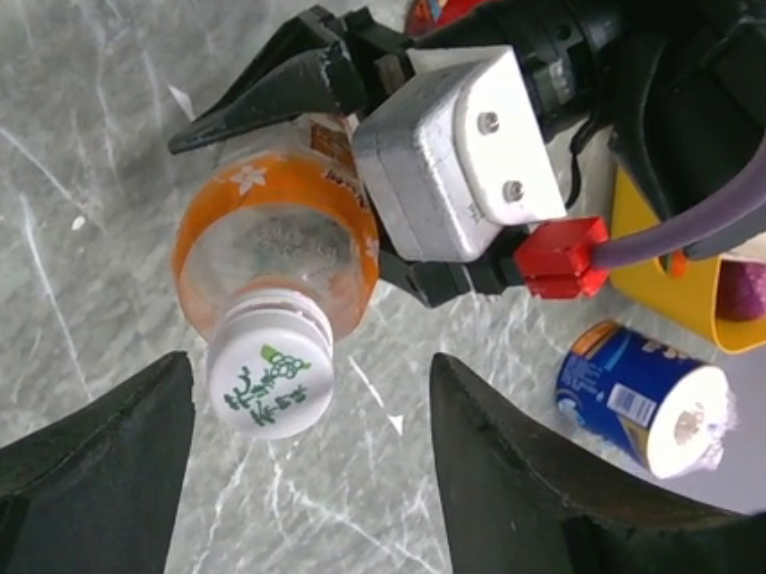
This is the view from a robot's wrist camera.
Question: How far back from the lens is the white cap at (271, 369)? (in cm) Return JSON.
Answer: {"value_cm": 15.9}

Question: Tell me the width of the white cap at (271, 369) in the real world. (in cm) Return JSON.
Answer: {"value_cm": 2.9}

